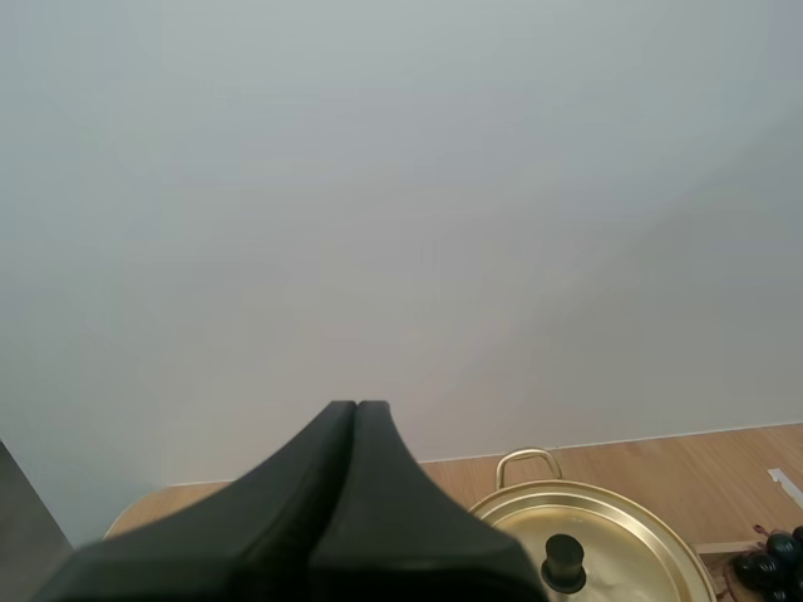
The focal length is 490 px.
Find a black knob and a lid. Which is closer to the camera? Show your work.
Black knob: at (561, 570), depth ≈ 29.8 cm
Lid: at (597, 546), depth ≈ 33.6 cm
Depths: 29.8 < 33.6
Closer: black knob
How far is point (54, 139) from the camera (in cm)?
39.2
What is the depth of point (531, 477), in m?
0.495
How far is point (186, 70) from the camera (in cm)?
37.2
